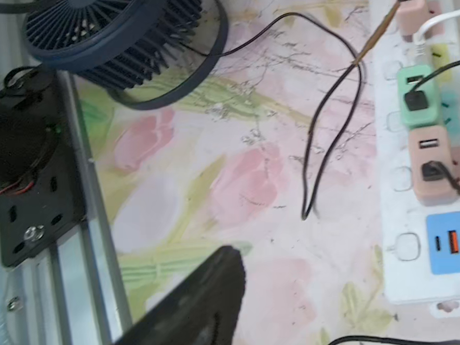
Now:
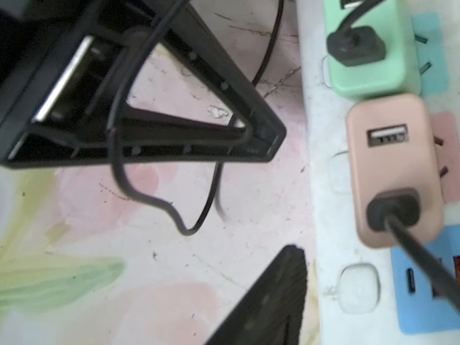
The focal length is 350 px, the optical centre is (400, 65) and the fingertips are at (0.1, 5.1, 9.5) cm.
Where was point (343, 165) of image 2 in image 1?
[399, 175]
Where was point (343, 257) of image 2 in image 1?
[398, 228]
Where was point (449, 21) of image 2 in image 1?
out of view
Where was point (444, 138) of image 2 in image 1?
[457, 161]
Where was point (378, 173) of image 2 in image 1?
[423, 161]
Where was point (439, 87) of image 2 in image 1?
[455, 131]
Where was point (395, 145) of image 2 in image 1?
[432, 148]
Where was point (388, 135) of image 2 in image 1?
[429, 144]
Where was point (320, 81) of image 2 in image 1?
[386, 127]
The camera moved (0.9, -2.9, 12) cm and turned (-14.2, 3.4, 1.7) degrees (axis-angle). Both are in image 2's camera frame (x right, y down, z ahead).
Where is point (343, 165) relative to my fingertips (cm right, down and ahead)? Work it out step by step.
Same point in image 1: (399, 175)
Lens distortion: small
Without the rotation = (399, 175) rotated by (14.2, -3.4, -1.7) degrees = (380, 85)
Shift in y = 85 − 165 = -80 px
Pixels from centre = 85 − 65 = 20 px
Depth = (focal length × move down − pixels from centre × move ahead) ÷ shift = (350 × (-2.9) − 20 × 12) ÷ (-80) = (-1015 − 240) ÷ (-80) = -1255 ÷ (-80) = 15.7 cm
Right of the camera ≈ -2.6 cm
Down from the camera ≈ 4.2 cm
Offset = (right, down, depth) − fingertips = (-2.6, 4.2, 15.7) − (0.1, 5.1, 9.5) = (-2.7, -0.9, 6.2) cm
Would the fingertips close on that exact spot? no
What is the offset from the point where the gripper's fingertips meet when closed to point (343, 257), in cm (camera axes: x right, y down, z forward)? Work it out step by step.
Same point in image 1: (398, 228)
Lens distortion: small
Without the rotation = (398, 228) rotated by (14.2, -3.4, -1.7) degrees = (381, 132)
Shift in y = 132 − 257 = -125 px
Pixels from centre = 132 − 65 = 67 px
Depth = (focal length × move down − pixels from centre × move ahead) ÷ shift = (350 × (-2.9) − 67 × 12) ÷ (-125) = (-1015 − 804) ÷ (-125) = -1819 ÷ (-125) = 14.6 cm
Right of the camera ≈ -2.4 cm
Down from the camera ≈ 7.5 cm
Offset = (right, down, depth) − fingertips = (-2.4, 7.5, 14.6) − (0.1, 5.1, 9.5) = (-2.5, 2.4, 5.1) cm
Would the fingertips close on that exact spot? no
